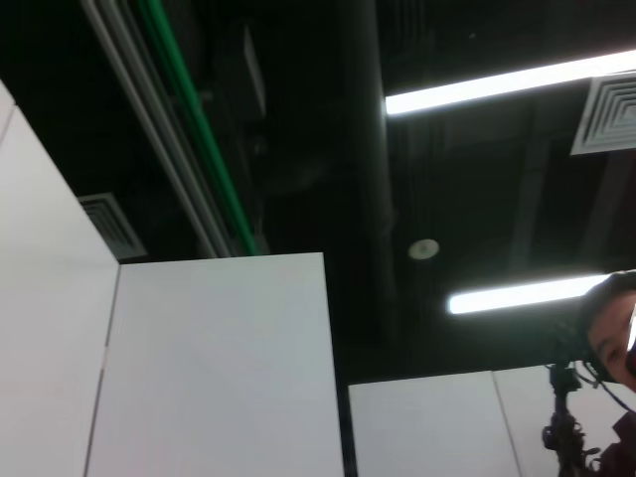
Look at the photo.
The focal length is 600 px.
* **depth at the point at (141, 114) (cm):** 208.4
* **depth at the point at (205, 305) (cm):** 103.5
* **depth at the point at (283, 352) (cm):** 97.4
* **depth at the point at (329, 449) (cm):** 87.8
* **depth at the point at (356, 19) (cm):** 222.1
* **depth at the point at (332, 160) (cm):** 284.2
